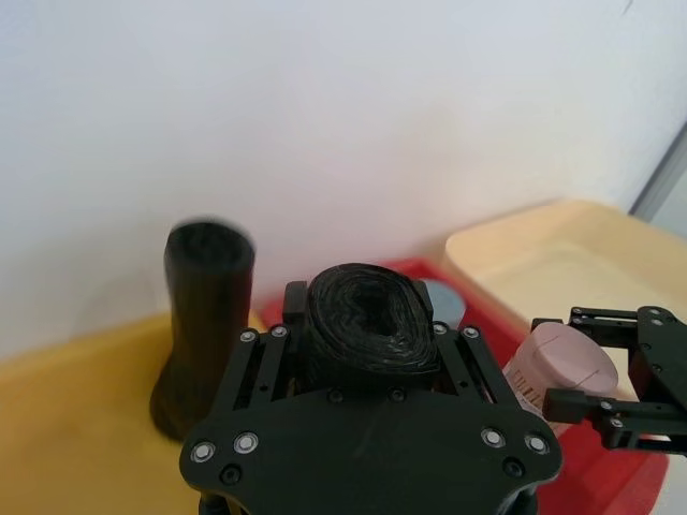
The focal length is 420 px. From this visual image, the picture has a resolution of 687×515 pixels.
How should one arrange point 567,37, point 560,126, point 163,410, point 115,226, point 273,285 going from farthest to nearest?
point 560,126 → point 567,37 → point 273,285 → point 163,410 → point 115,226

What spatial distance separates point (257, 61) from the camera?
234 mm

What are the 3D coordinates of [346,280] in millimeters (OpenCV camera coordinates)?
(1, 8, 157)

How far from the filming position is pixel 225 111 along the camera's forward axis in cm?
23.7

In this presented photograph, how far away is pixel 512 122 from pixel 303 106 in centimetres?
27.8

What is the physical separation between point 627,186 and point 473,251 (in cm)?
48.7

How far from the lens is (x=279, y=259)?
1.066 ft

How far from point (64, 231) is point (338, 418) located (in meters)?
0.181

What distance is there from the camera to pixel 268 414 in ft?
0.390

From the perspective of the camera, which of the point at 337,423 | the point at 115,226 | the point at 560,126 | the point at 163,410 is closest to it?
the point at 337,423

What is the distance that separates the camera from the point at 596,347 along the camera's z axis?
0.239m

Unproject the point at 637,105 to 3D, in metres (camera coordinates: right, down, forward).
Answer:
(0.440, -0.229, 0.624)

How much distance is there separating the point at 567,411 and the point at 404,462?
143 mm

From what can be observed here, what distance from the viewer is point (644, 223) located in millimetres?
617

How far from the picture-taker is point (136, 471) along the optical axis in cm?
27.2

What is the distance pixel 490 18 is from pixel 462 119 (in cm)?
8.3

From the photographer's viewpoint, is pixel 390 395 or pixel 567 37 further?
pixel 567 37

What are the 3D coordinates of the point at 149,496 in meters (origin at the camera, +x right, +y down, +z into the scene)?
(-0.120, 0.148, 0.261)

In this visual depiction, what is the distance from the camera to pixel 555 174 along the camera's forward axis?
1.909 feet

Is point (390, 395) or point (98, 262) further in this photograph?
point (98, 262)

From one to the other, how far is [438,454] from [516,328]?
28.7cm

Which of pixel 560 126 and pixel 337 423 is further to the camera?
pixel 560 126

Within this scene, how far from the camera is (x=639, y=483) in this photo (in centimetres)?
26.2
